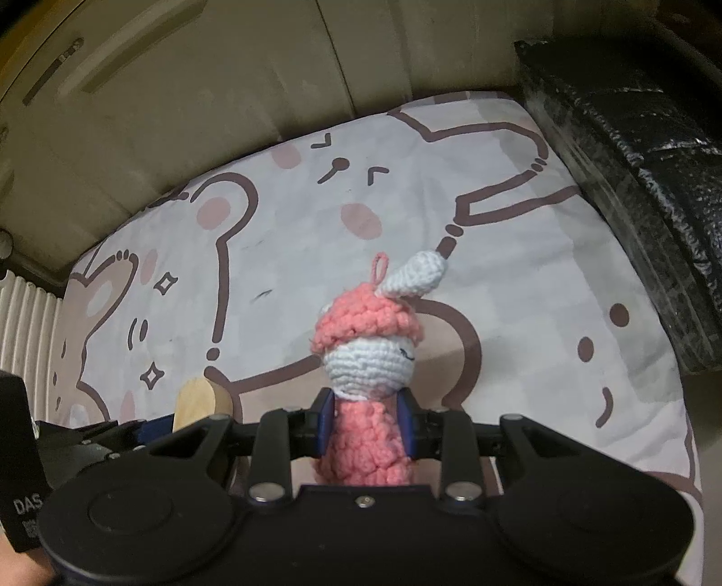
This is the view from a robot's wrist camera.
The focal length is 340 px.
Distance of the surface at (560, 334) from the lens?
21.1 cm
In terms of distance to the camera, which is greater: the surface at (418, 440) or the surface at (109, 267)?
the surface at (109, 267)
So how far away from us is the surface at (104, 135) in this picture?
26.1 cm
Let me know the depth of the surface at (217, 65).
24.4 cm
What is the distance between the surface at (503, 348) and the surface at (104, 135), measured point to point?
46.5 cm
